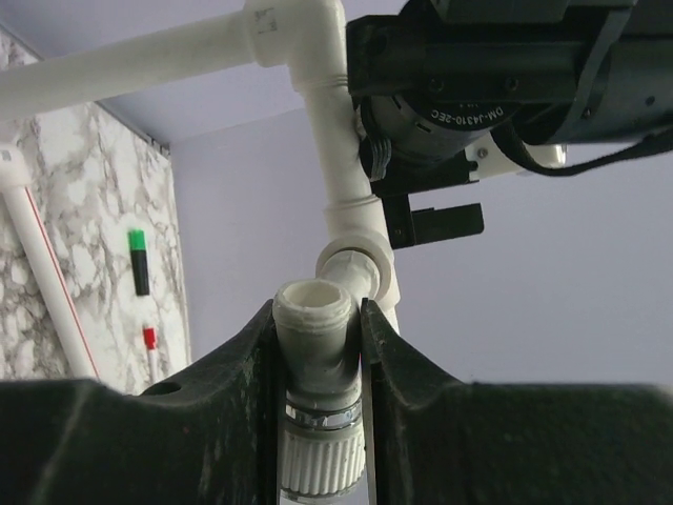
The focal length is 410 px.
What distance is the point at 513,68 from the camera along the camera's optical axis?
147 mm

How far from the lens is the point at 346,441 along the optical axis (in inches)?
4.91

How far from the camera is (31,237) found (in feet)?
1.432

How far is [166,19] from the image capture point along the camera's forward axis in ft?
1.874

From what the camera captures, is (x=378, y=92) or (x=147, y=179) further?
(x=147, y=179)

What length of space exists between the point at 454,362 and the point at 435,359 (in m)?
0.031

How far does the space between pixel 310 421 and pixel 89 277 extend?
1.759ft

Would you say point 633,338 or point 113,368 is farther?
point 633,338

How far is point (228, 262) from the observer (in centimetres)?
80.7

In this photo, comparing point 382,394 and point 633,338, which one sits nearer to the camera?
point 382,394

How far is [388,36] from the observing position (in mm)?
145

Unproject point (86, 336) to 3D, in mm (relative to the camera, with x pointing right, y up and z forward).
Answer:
(-323, -103, 520)

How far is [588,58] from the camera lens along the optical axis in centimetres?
14.5

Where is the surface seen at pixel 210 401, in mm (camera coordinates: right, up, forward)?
(-19, -22, 61)

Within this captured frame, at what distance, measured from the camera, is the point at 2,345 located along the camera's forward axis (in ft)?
1.338

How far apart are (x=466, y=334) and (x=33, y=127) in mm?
688

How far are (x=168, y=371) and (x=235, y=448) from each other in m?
0.691

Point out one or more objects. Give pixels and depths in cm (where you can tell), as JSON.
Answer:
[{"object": "white plastic pipe socket", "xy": [361, 265], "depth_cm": 18.9}, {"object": "small chrome-silver metal water faucet", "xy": [315, 358]}, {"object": "black motor housing", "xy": [473, 74], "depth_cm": 14.7}]
